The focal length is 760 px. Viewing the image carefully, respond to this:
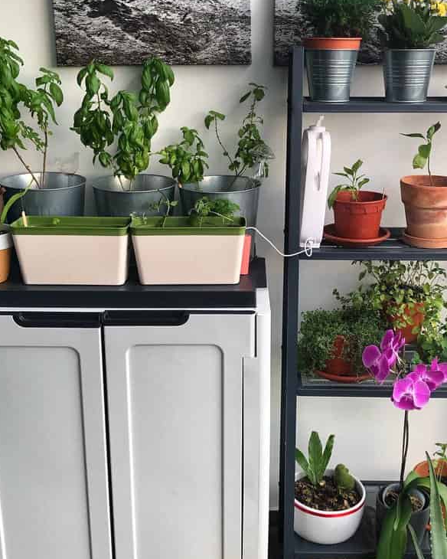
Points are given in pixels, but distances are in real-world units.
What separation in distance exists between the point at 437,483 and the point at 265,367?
0.56 meters

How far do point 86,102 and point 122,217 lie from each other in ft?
1.06

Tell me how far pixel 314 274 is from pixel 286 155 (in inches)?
16.0

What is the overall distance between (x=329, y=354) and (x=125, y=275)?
613 millimetres

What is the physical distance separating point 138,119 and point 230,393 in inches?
29.3

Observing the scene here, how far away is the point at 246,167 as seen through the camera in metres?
2.14

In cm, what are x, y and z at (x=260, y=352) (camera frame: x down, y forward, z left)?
(18, 185, -9)

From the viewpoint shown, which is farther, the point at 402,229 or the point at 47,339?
the point at 402,229

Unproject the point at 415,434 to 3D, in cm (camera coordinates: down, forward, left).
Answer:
(50, 245, -62)

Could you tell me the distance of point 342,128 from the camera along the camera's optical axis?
7.10 feet

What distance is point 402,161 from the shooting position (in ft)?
7.22

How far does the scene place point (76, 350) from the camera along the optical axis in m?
1.86

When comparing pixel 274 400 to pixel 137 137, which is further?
pixel 274 400

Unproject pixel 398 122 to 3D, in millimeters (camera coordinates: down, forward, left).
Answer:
(-453, 2164, -503)

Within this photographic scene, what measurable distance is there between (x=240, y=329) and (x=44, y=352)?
0.48m

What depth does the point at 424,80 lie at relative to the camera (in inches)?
73.8

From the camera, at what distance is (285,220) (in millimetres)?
2078

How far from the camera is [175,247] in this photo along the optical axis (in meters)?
1.86

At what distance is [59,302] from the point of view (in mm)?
1854

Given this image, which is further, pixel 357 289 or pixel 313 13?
pixel 357 289

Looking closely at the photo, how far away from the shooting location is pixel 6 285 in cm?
191
